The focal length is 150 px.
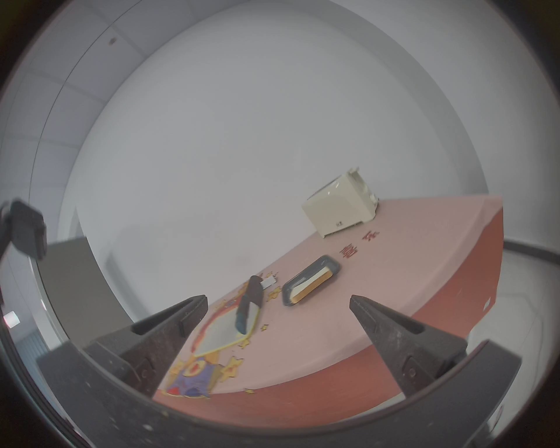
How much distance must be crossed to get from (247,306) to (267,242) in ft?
1.375

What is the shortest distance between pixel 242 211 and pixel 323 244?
42.4 cm

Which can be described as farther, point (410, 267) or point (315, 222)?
point (315, 222)

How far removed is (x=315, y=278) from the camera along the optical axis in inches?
11.38

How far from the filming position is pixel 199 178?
0.727 m

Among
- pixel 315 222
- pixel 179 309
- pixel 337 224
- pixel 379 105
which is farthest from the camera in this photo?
pixel 379 105

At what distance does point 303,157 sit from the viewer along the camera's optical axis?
0.701 metres

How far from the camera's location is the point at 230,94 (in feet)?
2.181

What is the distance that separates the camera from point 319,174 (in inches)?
27.73

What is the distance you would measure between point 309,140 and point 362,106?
39.5 centimetres

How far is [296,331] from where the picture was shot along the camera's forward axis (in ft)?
0.773

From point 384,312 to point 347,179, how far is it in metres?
0.418

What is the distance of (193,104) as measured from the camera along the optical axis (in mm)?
675

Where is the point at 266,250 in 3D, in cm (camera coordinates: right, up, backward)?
(-6.5, -13.9, -75.3)

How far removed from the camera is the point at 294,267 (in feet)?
1.697

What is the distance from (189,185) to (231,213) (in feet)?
0.963

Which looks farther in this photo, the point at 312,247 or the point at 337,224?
the point at 312,247

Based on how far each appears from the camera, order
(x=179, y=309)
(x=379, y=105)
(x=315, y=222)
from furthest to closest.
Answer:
(x=379, y=105) > (x=315, y=222) > (x=179, y=309)

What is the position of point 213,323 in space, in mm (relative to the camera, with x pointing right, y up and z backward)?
(-256, -389, -495)

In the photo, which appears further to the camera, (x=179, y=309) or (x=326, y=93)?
(x=326, y=93)

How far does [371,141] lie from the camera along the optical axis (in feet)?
2.194

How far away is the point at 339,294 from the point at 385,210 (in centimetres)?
31.2

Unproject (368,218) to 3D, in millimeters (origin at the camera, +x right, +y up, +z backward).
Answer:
(270, 14, -422)
